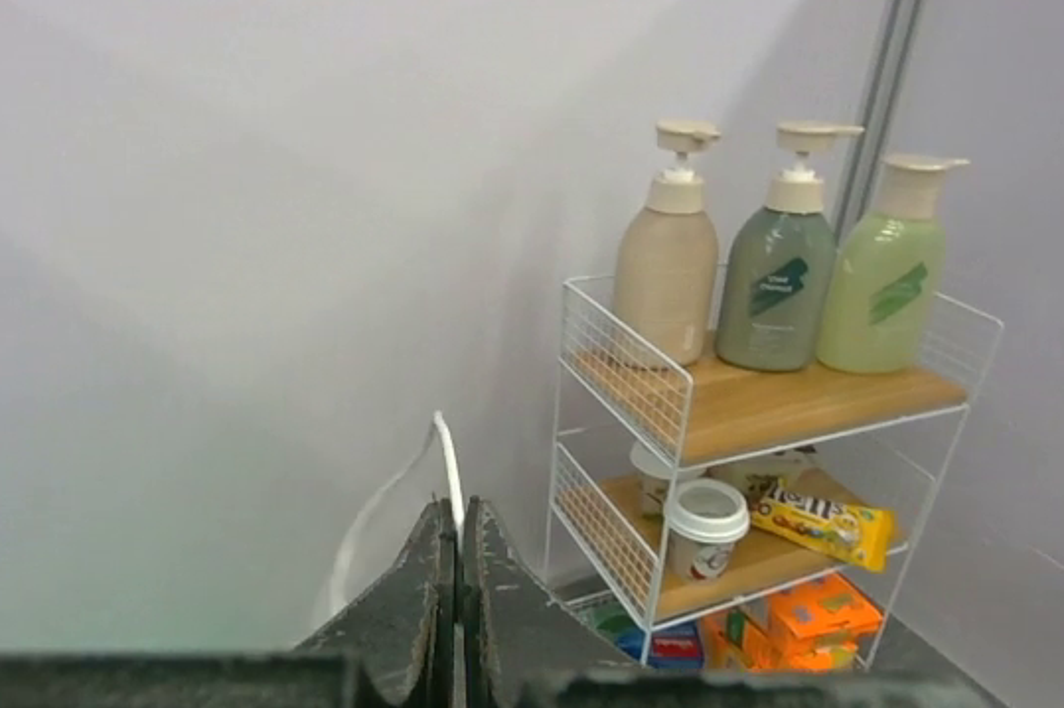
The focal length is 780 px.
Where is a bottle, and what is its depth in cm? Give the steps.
Location: (782, 257)
Opposite edges: (759, 370), (810, 123)
Apparent span = sqrt((810 - 759)^2 + (370 - 123)^2) = 252 px
Physical span: about 20.4 cm
Distance from the camera = focal length * physical span / apparent span = 780 * 20.4 / 252 = 63.1 cm
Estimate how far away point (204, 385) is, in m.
0.72
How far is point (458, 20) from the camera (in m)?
0.67
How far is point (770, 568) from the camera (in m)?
0.70
